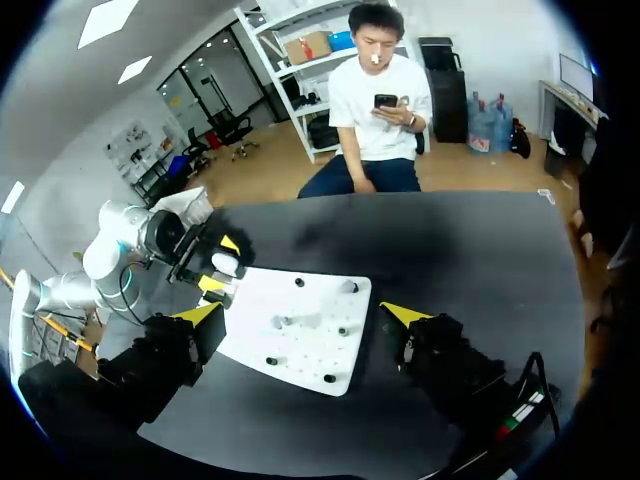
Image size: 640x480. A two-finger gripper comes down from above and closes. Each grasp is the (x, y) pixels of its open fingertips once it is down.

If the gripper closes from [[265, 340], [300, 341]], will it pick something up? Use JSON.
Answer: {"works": false, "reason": "slips"}

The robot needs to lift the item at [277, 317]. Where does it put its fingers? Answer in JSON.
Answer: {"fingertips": [[278, 341], [286, 309]]}

